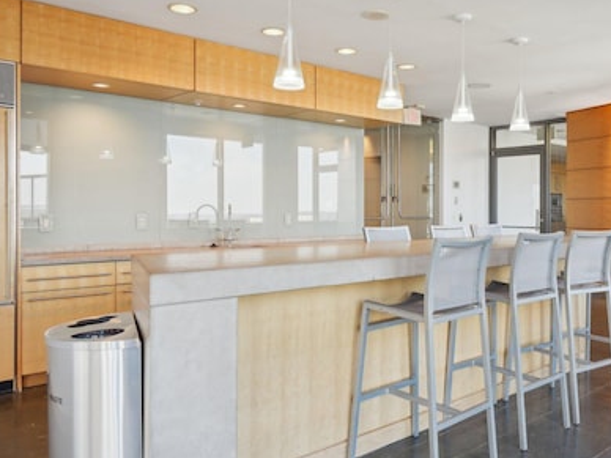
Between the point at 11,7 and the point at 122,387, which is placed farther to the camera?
the point at 11,7

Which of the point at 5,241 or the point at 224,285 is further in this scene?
the point at 5,241

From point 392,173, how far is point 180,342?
634 centimetres

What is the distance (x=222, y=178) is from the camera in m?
5.62

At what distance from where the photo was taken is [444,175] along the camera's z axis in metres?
8.57

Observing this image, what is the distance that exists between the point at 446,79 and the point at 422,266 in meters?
3.98

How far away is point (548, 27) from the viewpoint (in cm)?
414

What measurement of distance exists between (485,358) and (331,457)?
2.87ft

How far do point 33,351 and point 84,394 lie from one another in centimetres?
235

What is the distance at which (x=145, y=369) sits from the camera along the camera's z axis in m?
1.99

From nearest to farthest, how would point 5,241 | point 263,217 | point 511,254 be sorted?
1. point 511,254
2. point 5,241
3. point 263,217

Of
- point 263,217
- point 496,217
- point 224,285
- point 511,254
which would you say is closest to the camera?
point 224,285

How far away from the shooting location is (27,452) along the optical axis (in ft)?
9.90

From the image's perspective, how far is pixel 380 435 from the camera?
2820mm

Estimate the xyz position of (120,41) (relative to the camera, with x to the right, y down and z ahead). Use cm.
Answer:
(-137, -141, 438)

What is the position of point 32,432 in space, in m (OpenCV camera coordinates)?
(-1.50, 1.13, 3.30)

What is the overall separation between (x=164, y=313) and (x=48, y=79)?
3255mm

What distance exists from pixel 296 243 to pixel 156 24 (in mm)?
2458

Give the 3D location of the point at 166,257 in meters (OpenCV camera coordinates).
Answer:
(-0.59, 0.12, 2.51)

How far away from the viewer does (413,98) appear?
23.2 feet

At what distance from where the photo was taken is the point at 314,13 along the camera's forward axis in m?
4.04

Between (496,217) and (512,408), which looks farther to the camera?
(496,217)

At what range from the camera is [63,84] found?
4613mm
